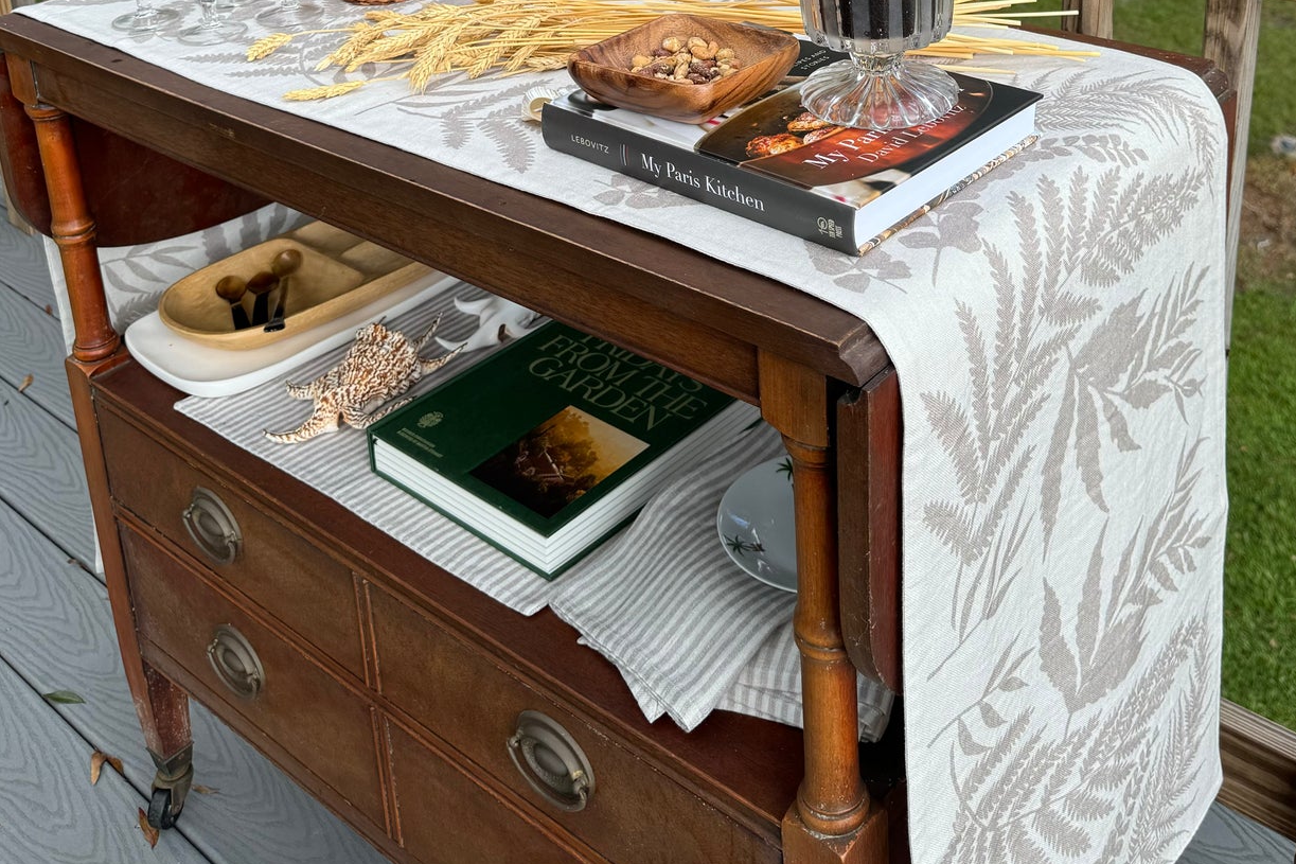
The length of the green hardcover book located at (549, 443) is about 0.29 m.
Of the two, the white linen runner located at (989, 454) and the white ceramic dish located at (263, 360), the farther is the white ceramic dish.
In camera coordinates, the green hardcover book located at (549, 443) has a depth of 1.64 m.
From the image, the width of the green hardcover book located at (549, 443) is estimated at 0.18 m.
When the wheat bundle and the hardcover book located at (806, 153) are compared by camera distance, the farther is the wheat bundle.
